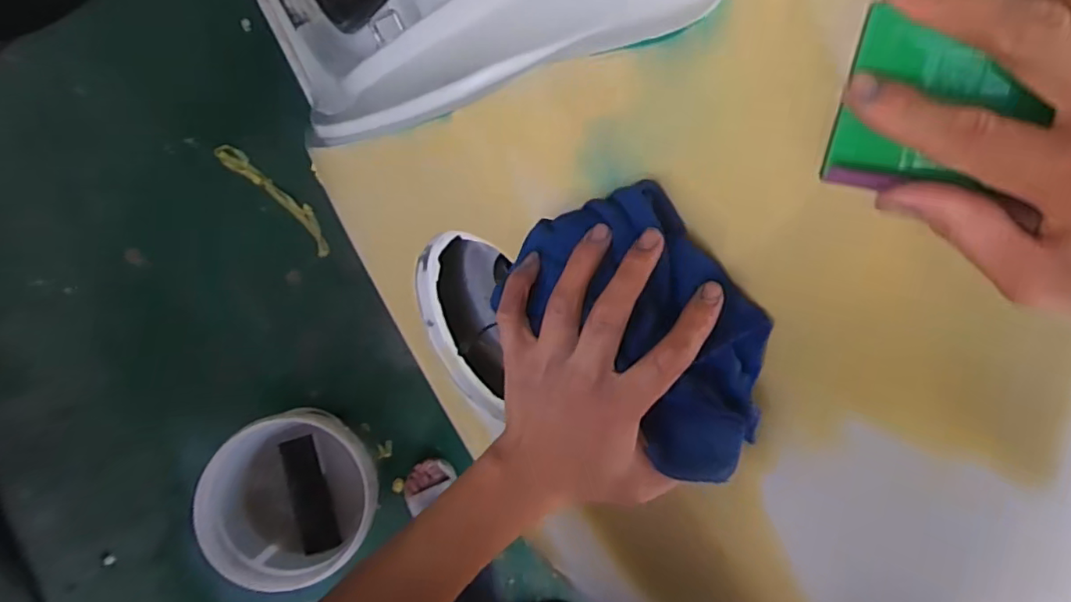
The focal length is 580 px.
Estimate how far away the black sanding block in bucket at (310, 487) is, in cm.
111.0
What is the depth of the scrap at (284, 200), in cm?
135.0
